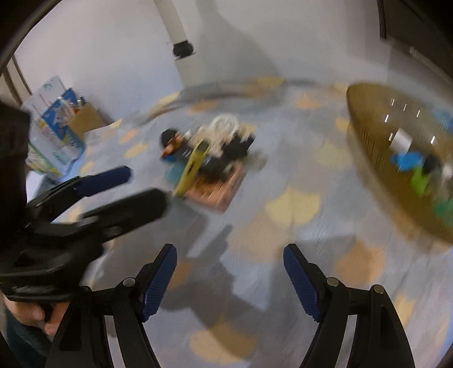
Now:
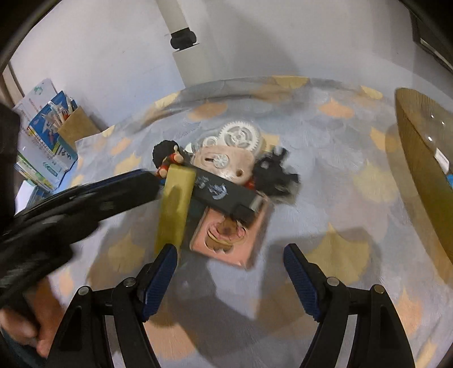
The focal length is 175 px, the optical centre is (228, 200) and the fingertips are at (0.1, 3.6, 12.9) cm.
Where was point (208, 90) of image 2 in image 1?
[203, 90]
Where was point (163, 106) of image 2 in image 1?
[166, 103]
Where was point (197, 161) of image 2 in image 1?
[192, 143]
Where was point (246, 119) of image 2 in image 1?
[231, 113]
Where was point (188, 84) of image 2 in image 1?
[187, 85]
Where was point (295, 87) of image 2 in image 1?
[274, 86]
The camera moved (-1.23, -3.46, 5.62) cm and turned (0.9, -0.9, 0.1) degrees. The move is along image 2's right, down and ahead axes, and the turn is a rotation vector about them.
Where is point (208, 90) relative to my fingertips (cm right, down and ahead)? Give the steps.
In image 1: (203, 90)
Lens distortion: too large to triangulate
Depth: about 20.9 cm
Right of the camera: about -2.8 cm
Down from the camera: about -15.3 cm
Offset = (right, down, depth) - fingertips = (-2.8, -15.3, 20.9) - (0.1, 3.6, 12.9) = (-2.9, -18.9, 8.0) cm
Between the fingers? no
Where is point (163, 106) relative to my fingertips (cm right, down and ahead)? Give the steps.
In image 1: (166, 103)
Lens distortion: too large to triangulate
Depth: about 22.8 cm
Right of the camera: about -9.9 cm
Down from the camera: about -14.4 cm
Offset = (right, down, depth) - fingertips = (-9.9, -14.4, 22.8) - (0.1, 3.6, 12.9) = (-10.0, -18.0, 9.9) cm
Between the fingers? no
